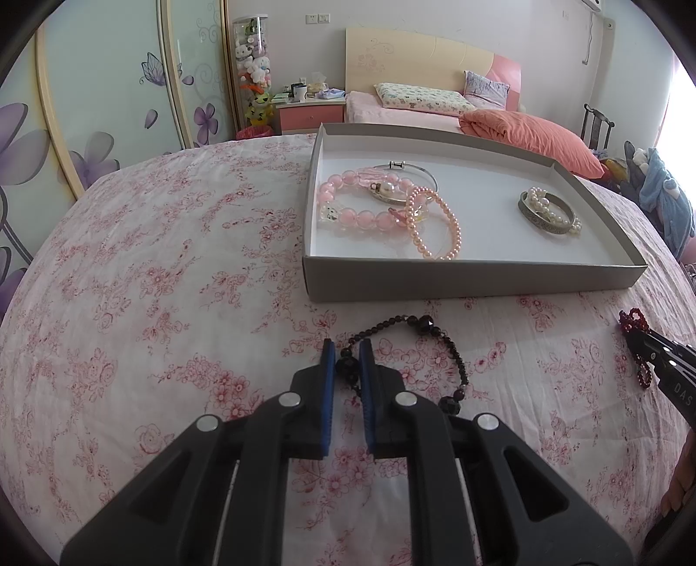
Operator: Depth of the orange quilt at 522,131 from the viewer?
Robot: ~82.2 cm
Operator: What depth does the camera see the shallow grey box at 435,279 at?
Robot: ~13.1 cm
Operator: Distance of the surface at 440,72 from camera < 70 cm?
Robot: No
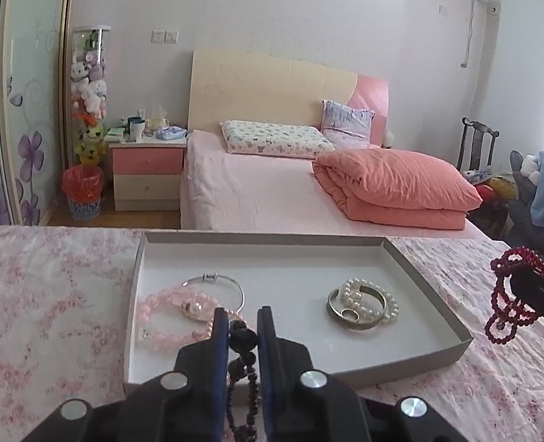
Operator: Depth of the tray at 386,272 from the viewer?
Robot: ~42.2 cm
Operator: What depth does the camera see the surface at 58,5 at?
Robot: ~135.8 cm
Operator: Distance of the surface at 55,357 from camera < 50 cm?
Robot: Yes
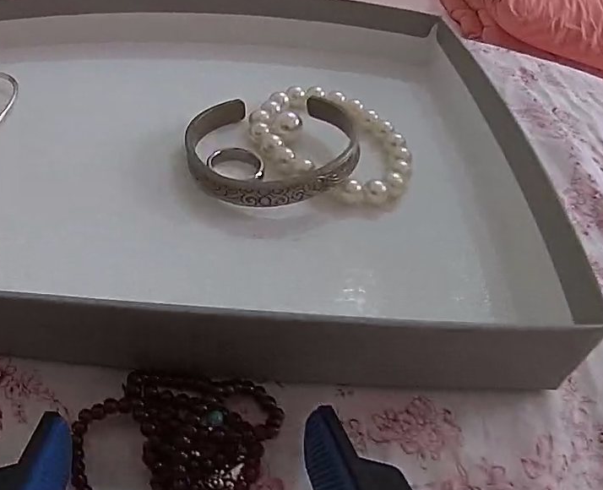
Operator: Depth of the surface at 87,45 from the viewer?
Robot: ~25.6 cm
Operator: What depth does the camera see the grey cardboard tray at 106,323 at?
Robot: ~11.4 cm
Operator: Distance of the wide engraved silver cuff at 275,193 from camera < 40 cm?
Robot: Yes
